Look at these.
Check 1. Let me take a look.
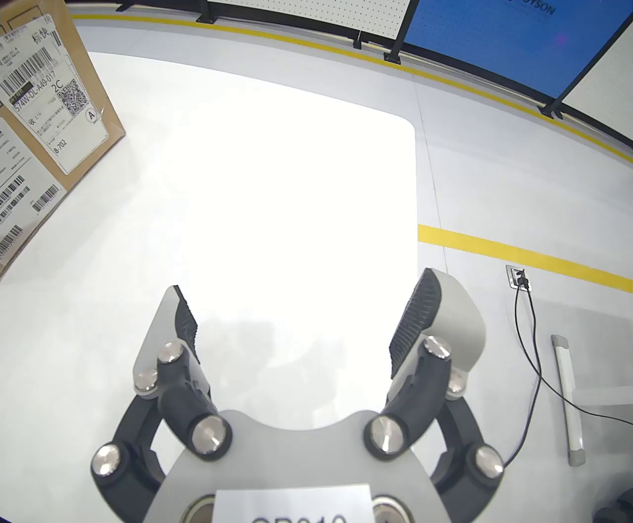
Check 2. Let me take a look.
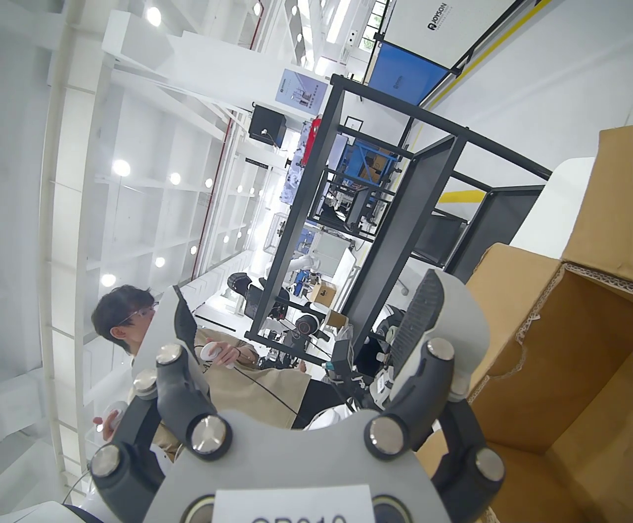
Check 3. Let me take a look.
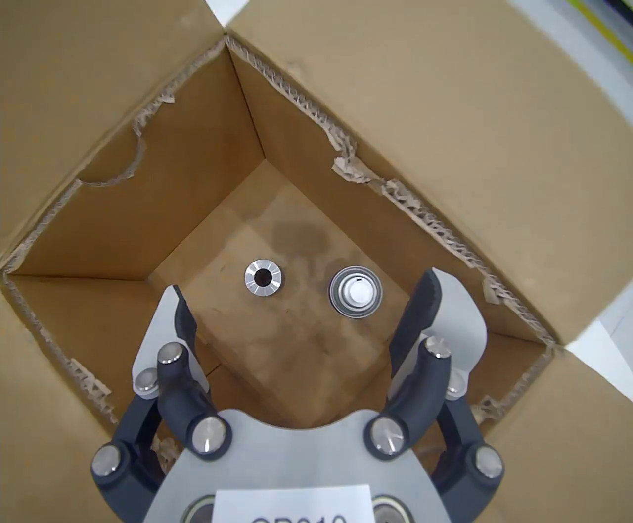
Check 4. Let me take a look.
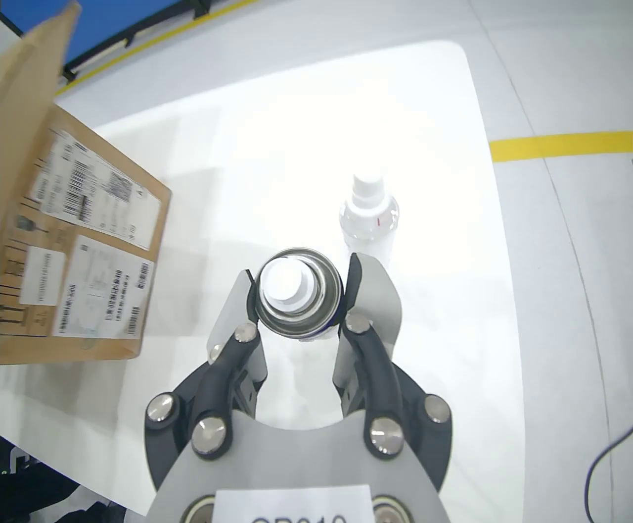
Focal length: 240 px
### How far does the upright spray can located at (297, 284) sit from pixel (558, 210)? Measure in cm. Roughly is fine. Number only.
103

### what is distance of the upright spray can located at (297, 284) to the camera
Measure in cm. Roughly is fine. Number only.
9

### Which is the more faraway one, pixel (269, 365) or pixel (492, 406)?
pixel (269, 365)

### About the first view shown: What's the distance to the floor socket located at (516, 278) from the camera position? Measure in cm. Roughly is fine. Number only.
104

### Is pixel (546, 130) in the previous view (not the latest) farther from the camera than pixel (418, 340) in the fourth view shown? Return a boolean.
False

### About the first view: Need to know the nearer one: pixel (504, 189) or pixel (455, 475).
pixel (455, 475)

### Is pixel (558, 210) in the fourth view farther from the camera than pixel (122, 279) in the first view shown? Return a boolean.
True

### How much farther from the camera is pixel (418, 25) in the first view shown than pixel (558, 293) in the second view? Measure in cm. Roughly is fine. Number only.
146

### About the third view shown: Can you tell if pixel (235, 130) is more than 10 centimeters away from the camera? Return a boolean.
True

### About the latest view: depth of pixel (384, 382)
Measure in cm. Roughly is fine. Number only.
7

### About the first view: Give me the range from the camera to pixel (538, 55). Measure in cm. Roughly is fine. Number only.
165

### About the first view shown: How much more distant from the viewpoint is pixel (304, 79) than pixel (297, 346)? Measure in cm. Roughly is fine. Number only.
134

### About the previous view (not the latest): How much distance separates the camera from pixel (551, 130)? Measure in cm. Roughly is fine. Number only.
13

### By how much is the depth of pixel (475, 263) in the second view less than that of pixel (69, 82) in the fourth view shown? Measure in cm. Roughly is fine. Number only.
114

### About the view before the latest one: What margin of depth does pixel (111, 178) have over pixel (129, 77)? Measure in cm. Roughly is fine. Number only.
3

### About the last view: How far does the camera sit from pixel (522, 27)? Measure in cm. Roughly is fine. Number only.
97

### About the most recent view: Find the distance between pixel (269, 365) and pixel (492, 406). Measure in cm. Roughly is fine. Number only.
20

